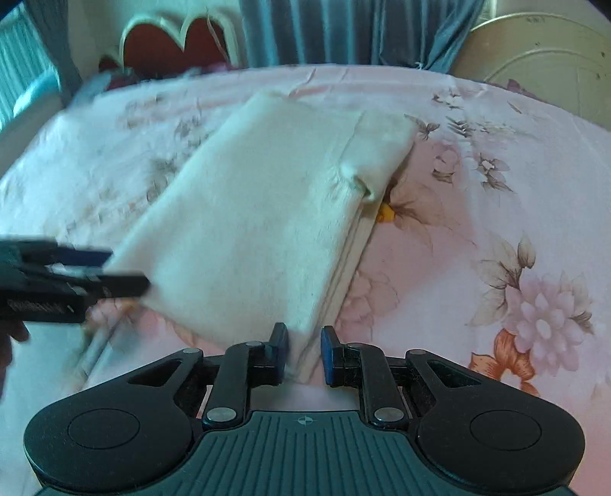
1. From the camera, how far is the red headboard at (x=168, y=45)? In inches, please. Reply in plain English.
The depth of the red headboard at (x=168, y=45) is 52.5 inches.
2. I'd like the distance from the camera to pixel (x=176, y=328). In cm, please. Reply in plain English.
The range from the camera to pixel (x=176, y=328) is 17.5 centimeters.
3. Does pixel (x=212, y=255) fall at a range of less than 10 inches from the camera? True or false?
true
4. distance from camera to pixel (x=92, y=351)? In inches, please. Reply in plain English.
The estimated depth of pixel (x=92, y=351) from the camera is 6.5 inches.
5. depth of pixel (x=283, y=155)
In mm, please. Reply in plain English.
Pixel (x=283, y=155) appears at a camera distance of 220 millimeters.
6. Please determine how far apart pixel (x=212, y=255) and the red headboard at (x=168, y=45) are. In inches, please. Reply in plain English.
As the crow flies, pixel (x=212, y=255) to the red headboard at (x=168, y=45) is 81.2 inches.
